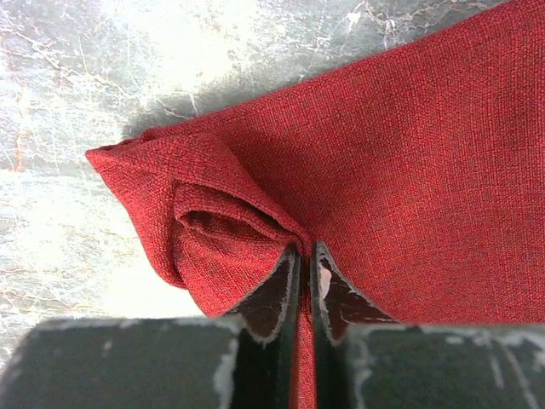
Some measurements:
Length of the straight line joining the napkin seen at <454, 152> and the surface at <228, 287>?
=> 4.4 in.
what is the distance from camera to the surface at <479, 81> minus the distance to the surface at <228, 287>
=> -1.8 in.
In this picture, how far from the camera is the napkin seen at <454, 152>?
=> 5.4 in.
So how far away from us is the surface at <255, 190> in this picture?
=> 5.3 in.
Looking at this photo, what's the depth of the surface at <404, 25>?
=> 4.9 in.
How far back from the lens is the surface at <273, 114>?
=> 5.5 in.
